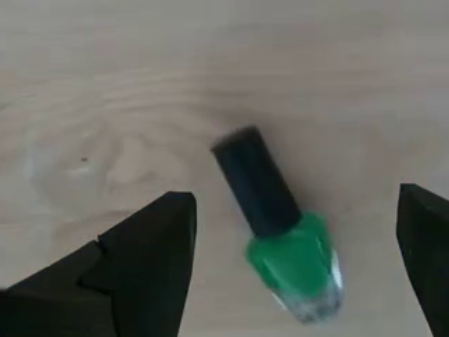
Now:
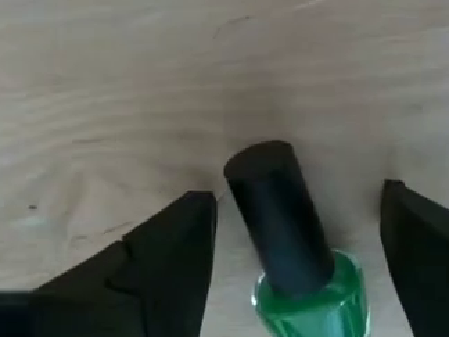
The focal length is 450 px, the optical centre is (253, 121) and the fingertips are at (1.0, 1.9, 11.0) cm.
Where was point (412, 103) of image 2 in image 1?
[365, 91]
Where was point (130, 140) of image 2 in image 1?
[157, 111]
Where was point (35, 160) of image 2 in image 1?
[90, 122]
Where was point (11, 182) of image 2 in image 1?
[71, 139]
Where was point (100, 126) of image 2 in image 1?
[137, 100]
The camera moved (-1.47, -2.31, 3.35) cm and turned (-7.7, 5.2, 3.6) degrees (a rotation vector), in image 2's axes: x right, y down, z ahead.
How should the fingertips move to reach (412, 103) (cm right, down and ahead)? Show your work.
Same point in image 1: (365, 91)
Lens distortion: small
Without the rotation = (365, 91) rotated by (7.7, -5.2, -3.6) degrees = (320, 25)
Shift in x = 320 − 412 = -92 px
Pixels from centre = 320 − 253 = 67 px
Depth = (focal length × move right − pixels from centre × move ahead) / shift = (450 × (-1.47) − 67 × 3.35) / (-92) = (-661.5 − 224.45) / (-92) = -885.95 / (-92) = 9.6 cm
Right of the camera = (x − centre x) × depth / focal length = (412 − 253) × 9.6 / 450 = 3.4 cm
Down from the camera = (y − centre y) × depth / focal length = (103 − 121) × 9.6 / 450 = -0.4 cm
Offset = (right, down, depth) − fingertips = (3.4, -0.4, 9.6) − (1.0, 1.9, 11.0) = (2.4, -2.3, -1.4) cm
Between the fingers? no
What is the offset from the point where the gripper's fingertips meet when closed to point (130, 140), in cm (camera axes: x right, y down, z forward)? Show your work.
Same point in image 1: (157, 111)
Lens distortion: small
Without the rotation = (157, 111) rotated by (7.7, -5.2, -3.6) degrees = (110, 57)
Shift in y = 57 − 140 = -83 px
Pixels from centre = 57 − 121 = -64 px
Depth = (focal length × move down − pixels from centre × move ahead) / shift = (450 × (-2.31) − (-64) × 3.35) / (-83) = (-1039.5 − (-214.4)) / (-83) = -825.1 / (-83) = 9.9 cm
Right of the camera = (x − centre x) × depth / focal length = (130 − 253) × 9.9 / 450 = -2.7 cm
Down from the camera = (y − centre y) × depth / focal length = (140 − 121) × 9.9 / 450 = 0.4 cm
Offset = (right, down, depth) − fingertips = (-2.7, 0.4, 9.9) − (1.0, 1.9, 11.0) = (-3.7, -1.5, -1.1) cm
Between the fingers? maybe
